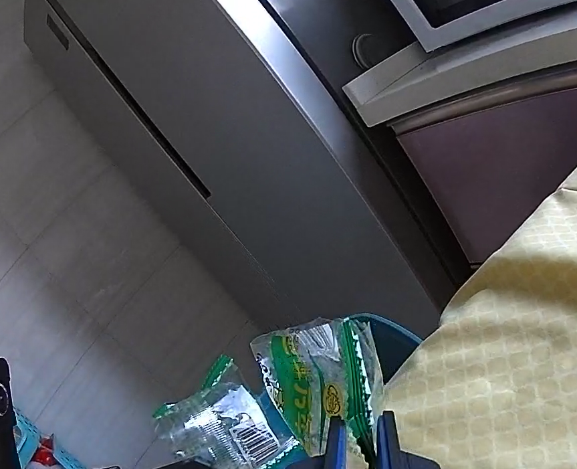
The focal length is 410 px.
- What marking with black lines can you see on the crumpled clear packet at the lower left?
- It has a printed barcode made of black lines on a white patch.
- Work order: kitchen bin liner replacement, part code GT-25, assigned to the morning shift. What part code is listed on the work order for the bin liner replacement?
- GT-25
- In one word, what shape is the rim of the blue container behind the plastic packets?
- Round
- Roughly how far is the tall smooth grey fridge near (194, 85) from the spot at pixel (78, 193) in the actual scene in millimeters?
- 742 mm
- What's the depth of the tall smooth grey fridge near (194, 85) in this frame in millimeters?
- 756 mm
- Does the spot at pixel (257, 153) appear deeper in the image than the spot at pixel (137, 251)? Answer yes or no.
- no
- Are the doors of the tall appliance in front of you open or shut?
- They are shut.
